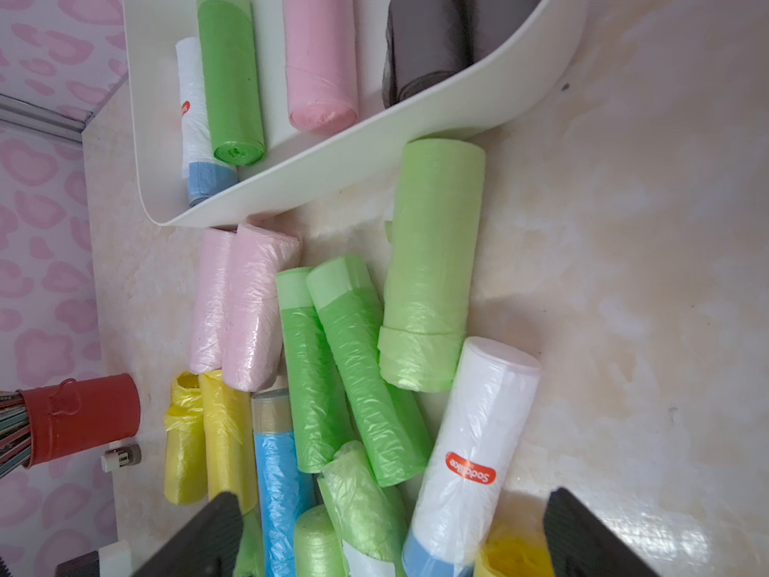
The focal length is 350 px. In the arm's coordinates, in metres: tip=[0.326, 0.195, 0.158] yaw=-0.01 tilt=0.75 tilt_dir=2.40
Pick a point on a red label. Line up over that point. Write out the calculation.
Red label: at (468, 470)
Spot straight below the gripper: (504, 418)
Error right in the picture ≈ -0.020 m
Error up in the picture ≈ -0.030 m
Picture right, in the arm's axes = (cos(yaw), sin(yaw)) = (cos(-0.01), sin(-0.01)) = (1.000, -0.010)
Picture up, in the arm's axes = (-sin(yaw), cos(yaw)) = (0.010, 1.000)
Move = error right · picture right + error up · picture up = -0.020 · (1.000, -0.010) + (-0.030) · (0.010, 1.000) = (-0.020, -0.030) m
Goal = tip + move = (0.326, 0.195) + (-0.020, -0.030) = (0.306, 0.165) m
Distance to move = √((-0.020)² + (-0.030)²) = 0.036 m
Lined up already (within 0.02 m)? 0.036 ≥ 0.02, so no
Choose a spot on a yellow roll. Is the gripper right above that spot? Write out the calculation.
Yellow roll: at (226, 403)
Spot straight below the gripper: (504, 418)
Error right in the picture ≈ -0.250 m
Error up in the picture ≈ -0.026 m (measured parallel to the ground, though from here the point appears above the landing spot)
Picture right, in the arm's axes = (cos(yaw), sin(yaw)) = (cos(-0.01), sin(-0.01)) = (1.000, -0.010)
Picture up, in the arm's axes = (-sin(yaw), cos(yaw)) = (0.010, 1.000)
Move = error right · picture right + error up · picture up = -0.250 · (1.000, -0.010) + (-0.026) · (0.010, 1.000) = (-0.250, -0.024) m
Goal = tip + move = (0.326, 0.195) + (-0.250, -0.024) = (0.076, 0.171) m
Distance to move = √((-0.250)² + (-0.024)²) = 0.251 m
Lined up (within 0.02 m)? 0.251 ≥ 0.02, so no
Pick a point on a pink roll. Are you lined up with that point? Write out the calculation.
Pink roll: at (319, 31)
Spot straight below the gripper: (504, 418)
Error right in the picture ≈ -0.116 m
Error up in the picture ≈ 0.227 m
Picture right, in the arm's axes = (cos(yaw), sin(yaw)) = (cos(-0.01), sin(-0.01)) = (1.000, -0.010)
Picture up, in the arm's axes = (-sin(yaw), cos(yaw)) = (0.010, 1.000)
Move = error right · picture right + error up · picture up = -0.116 · (1.000, -0.010) + 0.227 · (0.010, 1.000) = (-0.114, 0.228) m
Goal = tip + move = (0.326, 0.195) + (-0.114, 0.228) = (0.212, 0.423) m
Distance to move = √((-0.114)² + 0.228²) = 0.255 m
Lined up (within 0.02 m)? 0.255 ≥ 0.02, so no
